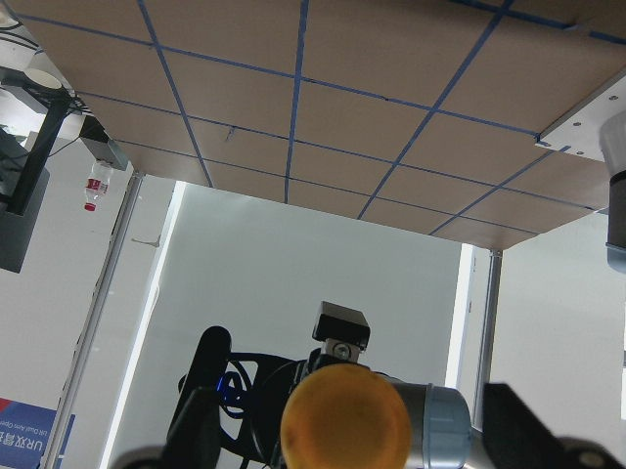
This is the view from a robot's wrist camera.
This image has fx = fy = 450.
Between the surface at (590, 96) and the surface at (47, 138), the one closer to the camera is the surface at (590, 96).
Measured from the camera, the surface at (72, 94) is 1162 millimetres away.
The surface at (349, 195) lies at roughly 1258 millimetres from the camera.
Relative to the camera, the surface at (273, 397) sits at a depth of 340 millimetres.
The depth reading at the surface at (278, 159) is 1118 millimetres.
